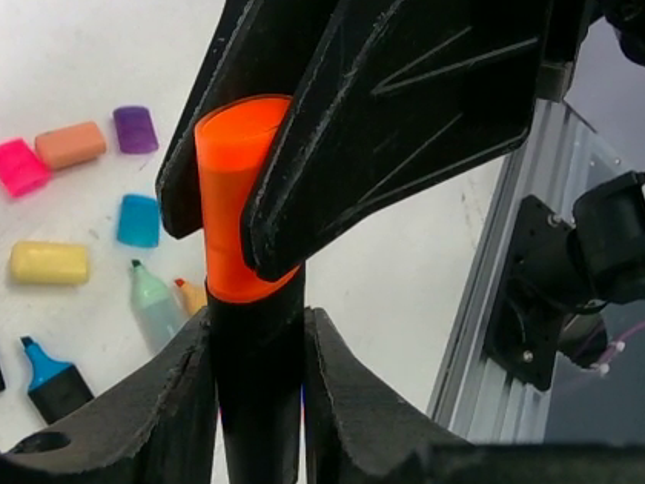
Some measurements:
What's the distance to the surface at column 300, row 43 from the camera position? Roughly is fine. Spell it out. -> Twelve centimetres
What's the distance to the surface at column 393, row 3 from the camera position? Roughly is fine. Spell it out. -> Ten centimetres
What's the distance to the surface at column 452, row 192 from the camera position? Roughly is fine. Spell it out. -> Fifty-seven centimetres
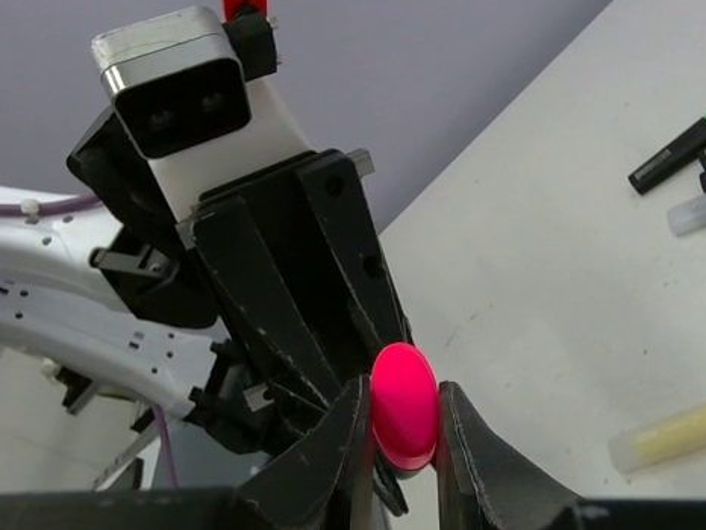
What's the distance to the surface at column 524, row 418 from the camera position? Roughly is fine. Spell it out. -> Forty-four centimetres
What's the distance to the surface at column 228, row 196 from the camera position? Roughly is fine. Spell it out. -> Twenty-two centimetres
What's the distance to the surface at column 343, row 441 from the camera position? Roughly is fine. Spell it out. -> Ten centimetres
